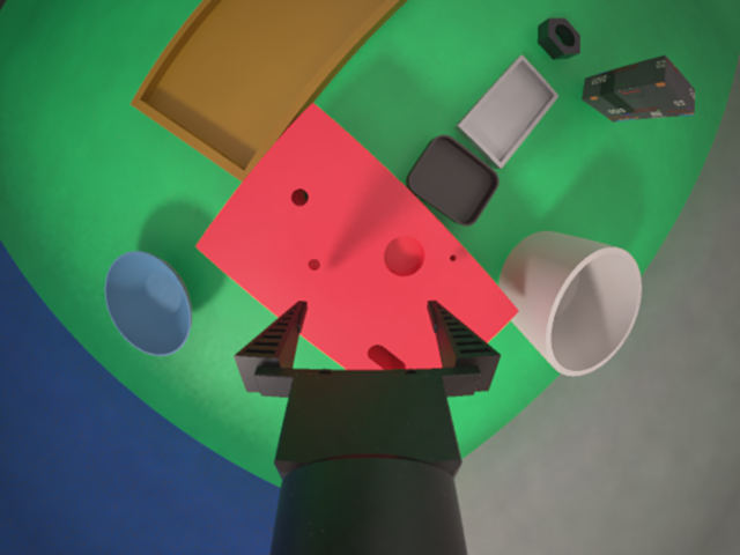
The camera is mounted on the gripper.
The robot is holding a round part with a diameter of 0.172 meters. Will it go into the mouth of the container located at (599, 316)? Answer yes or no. no
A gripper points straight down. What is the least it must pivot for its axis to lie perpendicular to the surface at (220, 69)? 0 deg
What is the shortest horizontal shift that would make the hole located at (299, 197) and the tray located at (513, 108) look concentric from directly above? 0.183 meters
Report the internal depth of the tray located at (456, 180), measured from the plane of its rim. 0.012 meters
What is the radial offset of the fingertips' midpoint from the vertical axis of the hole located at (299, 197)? 0.073 meters
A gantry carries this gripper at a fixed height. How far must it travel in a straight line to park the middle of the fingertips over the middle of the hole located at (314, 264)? 0.037 meters
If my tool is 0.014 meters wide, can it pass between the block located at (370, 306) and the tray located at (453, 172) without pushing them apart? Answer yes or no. no
